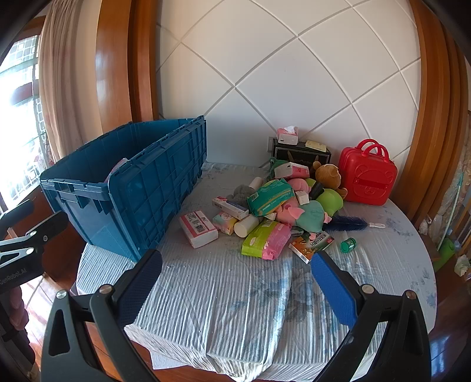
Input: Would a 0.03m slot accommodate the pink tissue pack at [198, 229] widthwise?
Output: No
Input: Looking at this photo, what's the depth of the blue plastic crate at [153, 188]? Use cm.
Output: 39.7cm
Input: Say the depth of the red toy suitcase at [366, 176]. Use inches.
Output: 23.9in
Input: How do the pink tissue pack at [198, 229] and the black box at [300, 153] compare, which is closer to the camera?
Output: The pink tissue pack
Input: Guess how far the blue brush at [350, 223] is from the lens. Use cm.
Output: 56.9cm
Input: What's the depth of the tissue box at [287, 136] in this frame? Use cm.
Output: 74.1cm
